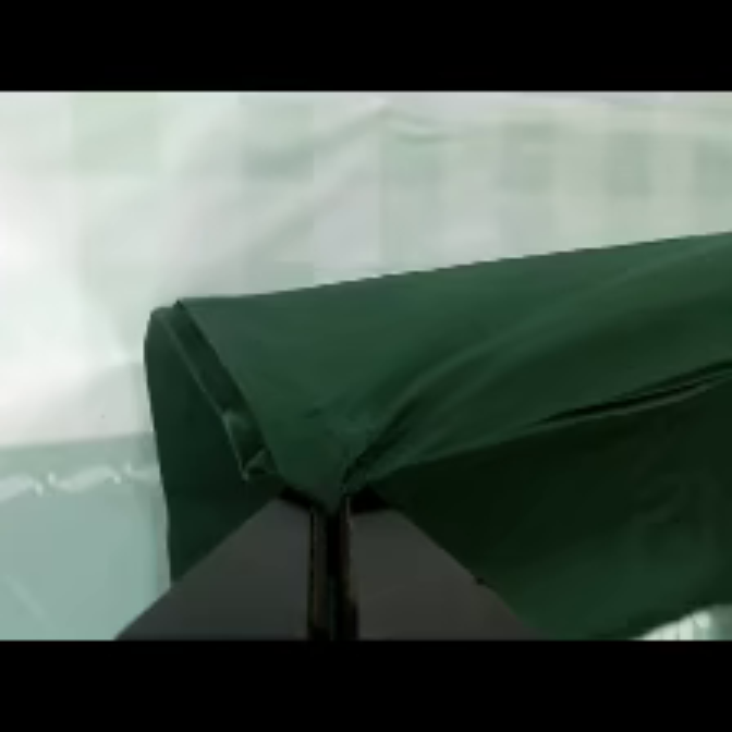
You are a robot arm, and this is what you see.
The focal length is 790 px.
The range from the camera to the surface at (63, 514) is 370 mm.
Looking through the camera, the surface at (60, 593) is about 373 mm away.
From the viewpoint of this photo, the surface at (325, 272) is 418 mm away.
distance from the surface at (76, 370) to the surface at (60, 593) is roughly 106 mm
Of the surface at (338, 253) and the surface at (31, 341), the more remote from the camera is the surface at (338, 253).
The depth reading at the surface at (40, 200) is 353 mm.
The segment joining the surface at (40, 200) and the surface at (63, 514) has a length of 145 mm.
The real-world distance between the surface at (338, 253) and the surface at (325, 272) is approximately 13 mm.
